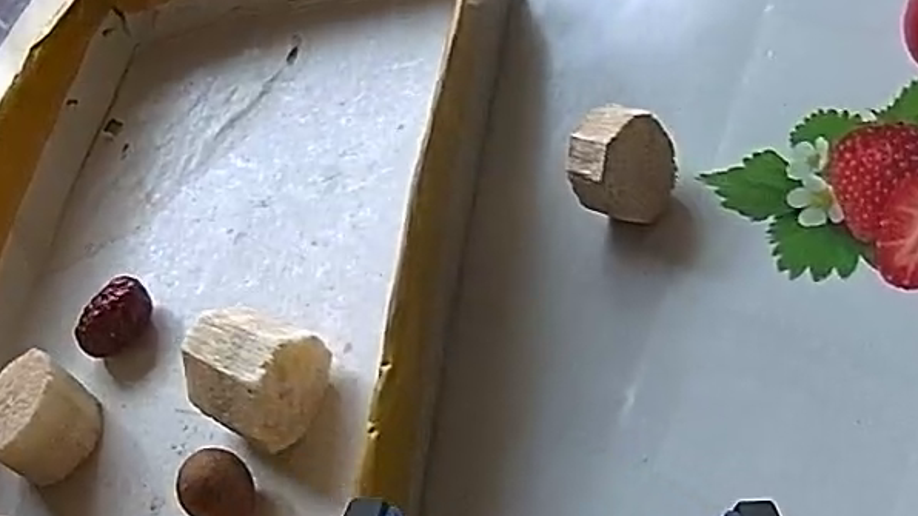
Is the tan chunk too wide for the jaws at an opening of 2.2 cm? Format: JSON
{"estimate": true}

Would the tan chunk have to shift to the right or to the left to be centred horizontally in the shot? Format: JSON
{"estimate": "left"}

